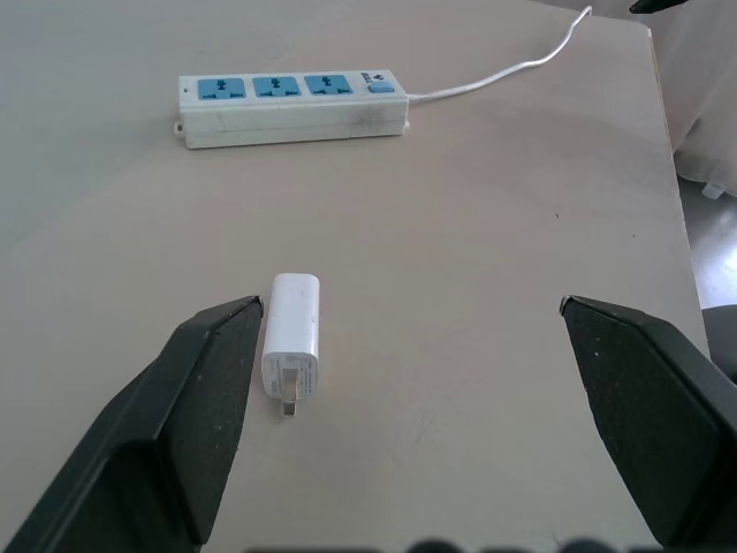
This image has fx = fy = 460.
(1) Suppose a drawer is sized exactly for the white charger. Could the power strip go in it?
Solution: No.
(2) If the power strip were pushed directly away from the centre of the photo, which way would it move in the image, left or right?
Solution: Left.
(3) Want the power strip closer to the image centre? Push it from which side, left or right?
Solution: Left.
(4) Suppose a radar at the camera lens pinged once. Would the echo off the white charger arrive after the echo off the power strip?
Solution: No.
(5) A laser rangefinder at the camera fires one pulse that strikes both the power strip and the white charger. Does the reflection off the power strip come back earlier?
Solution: No.
